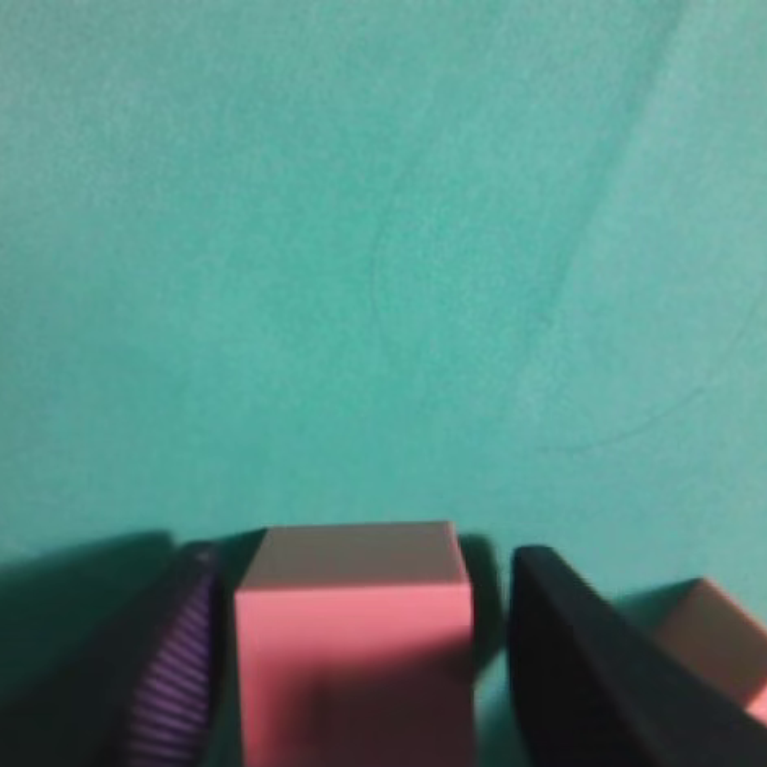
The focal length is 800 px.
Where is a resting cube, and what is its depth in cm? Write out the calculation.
Position in the image: (352, 614)
Edges: (237, 656), (470, 651)
Apparent span = √((470 − 237)² + (656 − 651)²) = 233 px
True span ≈ 2.9 cm
Distance from the camera = focal length × true span ÷ apparent span = 800 × 2.9 ÷ 233 = 10.0 cm
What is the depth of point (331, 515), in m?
0.13
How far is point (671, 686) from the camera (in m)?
0.08
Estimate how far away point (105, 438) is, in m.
0.13
